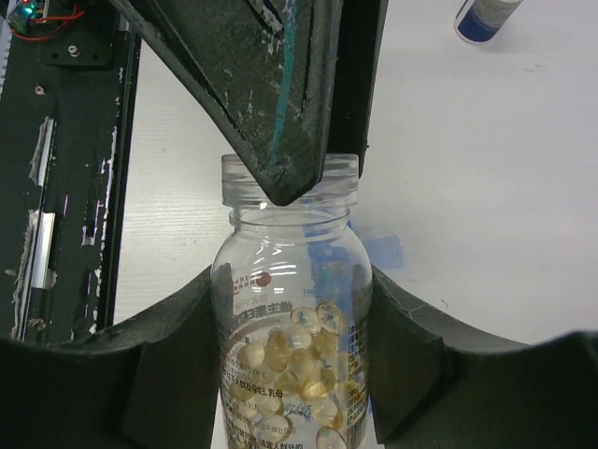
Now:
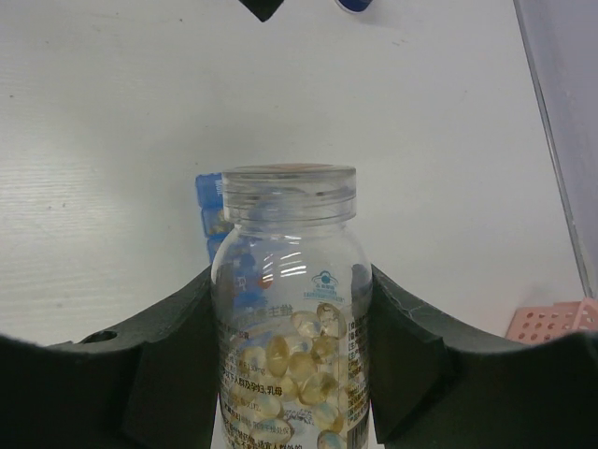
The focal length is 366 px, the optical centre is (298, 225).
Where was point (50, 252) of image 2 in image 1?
[182, 283]
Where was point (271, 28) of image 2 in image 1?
[387, 69]
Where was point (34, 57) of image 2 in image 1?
[182, 117]
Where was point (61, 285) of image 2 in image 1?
hidden
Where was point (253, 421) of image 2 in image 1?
moved
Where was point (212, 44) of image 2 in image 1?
hidden
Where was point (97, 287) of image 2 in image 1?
hidden
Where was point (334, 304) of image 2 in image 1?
moved
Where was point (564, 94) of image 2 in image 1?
out of view
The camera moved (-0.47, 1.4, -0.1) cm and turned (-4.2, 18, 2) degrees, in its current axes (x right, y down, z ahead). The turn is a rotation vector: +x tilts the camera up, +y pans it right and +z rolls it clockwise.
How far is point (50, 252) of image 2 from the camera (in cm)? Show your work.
Same point in image 1: (182, 283)
Lens distortion: small
Corrected for the turn = (182, 283) rotated by (4.2, -18, -2) degrees = (40, 270)
Shift in y = 270 - 252 = 18 px
Pixels from centre = 270 - 225 = 45 px
Depth = (focal length * move down - pixels from centre * move ahead) / shift = (366 * 1.4 - 45 * (-0.1)) / 18 = (512.4 - (-4.5)) / 18 = 516.9 / 18 = 28.7 cm
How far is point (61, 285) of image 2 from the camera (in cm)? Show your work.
Same point in image 1: hidden, so can't triangulate
Depth by eye: about 28.6 cm
